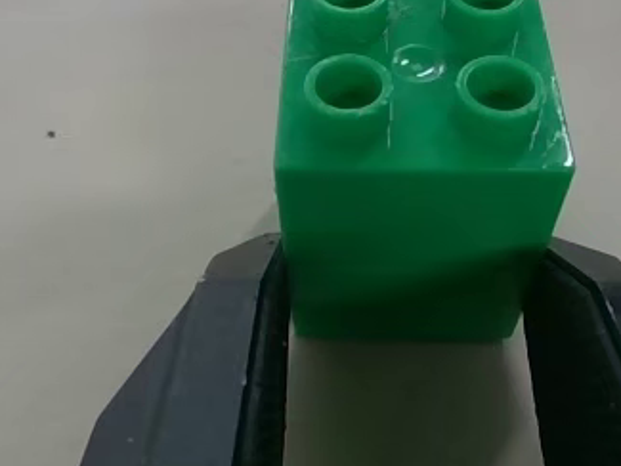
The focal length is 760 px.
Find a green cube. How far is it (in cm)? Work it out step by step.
Pixel: (425, 165)
Edge pixels: (276, 154), (572, 154)
Size in the image = 572 - 276 = 296 px
True size ~ 3.1 cm
Distance from the camera = focal length * true size / size in the image = 760 * 3.1 / 296 = 8.0 cm
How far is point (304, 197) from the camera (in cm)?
8.1
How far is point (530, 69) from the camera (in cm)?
8.0
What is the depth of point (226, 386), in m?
0.064
